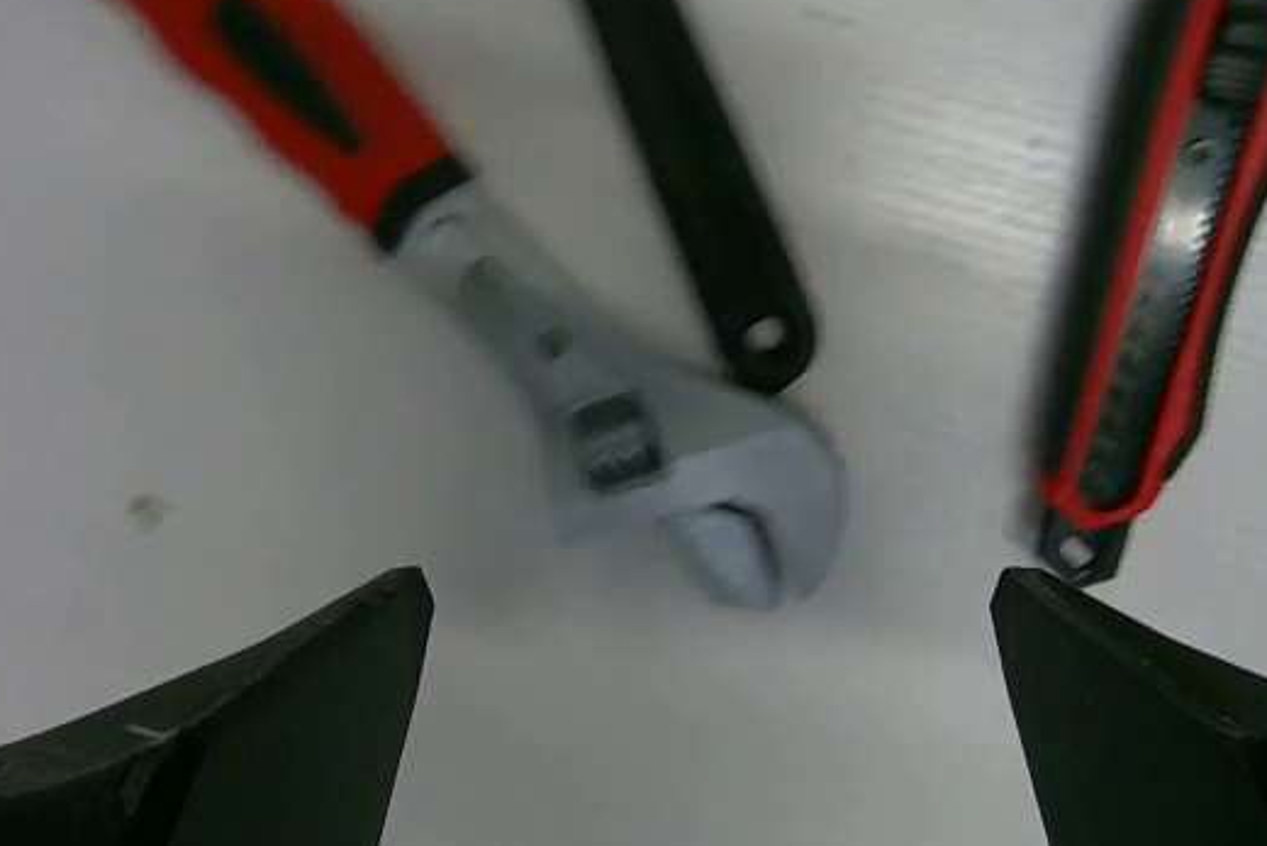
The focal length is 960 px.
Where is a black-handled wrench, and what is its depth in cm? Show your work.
Position in the image: (676, 140)
Opposite edges: (630, 126), (720, 90)
Span in the image = √((720 − 630)² + (126 − 90)²) = 97 px
Physical span ≈ 2.1 cm
Depth = focal length × physical span / span in the image = 960 × 2.1 / 97 = 20.8 cm
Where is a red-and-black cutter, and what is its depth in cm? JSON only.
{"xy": [1197, 213], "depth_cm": 19.3}
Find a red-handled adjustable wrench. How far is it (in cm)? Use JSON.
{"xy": [296, 67], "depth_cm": 19.8}
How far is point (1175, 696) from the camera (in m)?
0.091
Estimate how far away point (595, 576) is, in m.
0.242
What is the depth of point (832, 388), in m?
0.224
